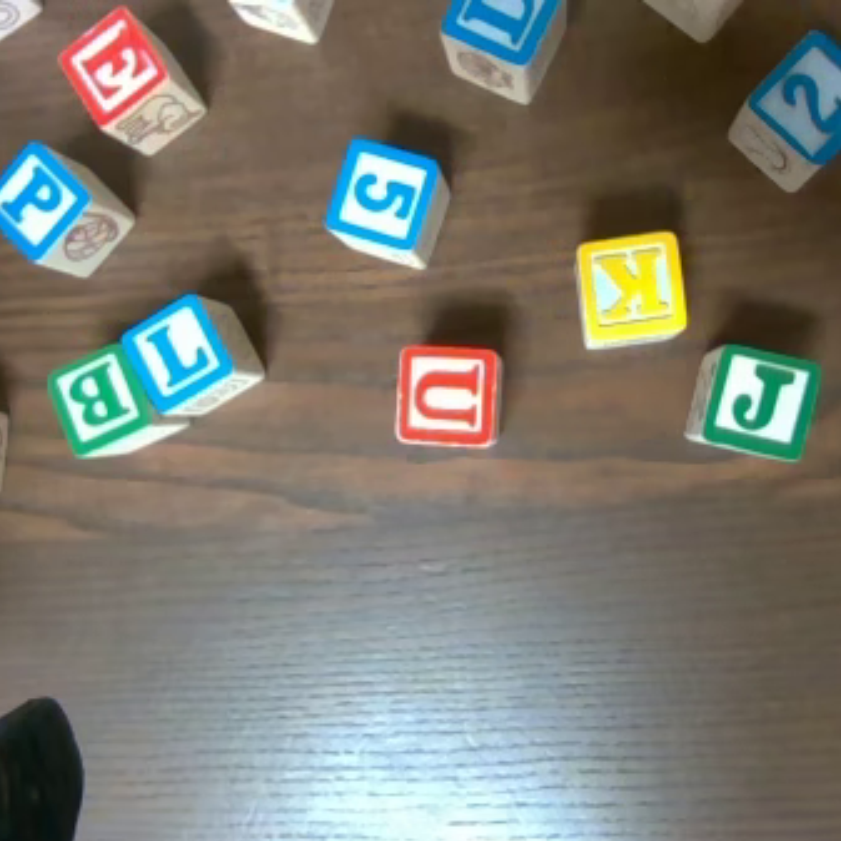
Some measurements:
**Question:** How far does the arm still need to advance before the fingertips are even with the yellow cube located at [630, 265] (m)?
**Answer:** 0.173 metres

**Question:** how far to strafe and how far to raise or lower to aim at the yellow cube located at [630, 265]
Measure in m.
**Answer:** right by 0.050 metres and up by 0.019 metres

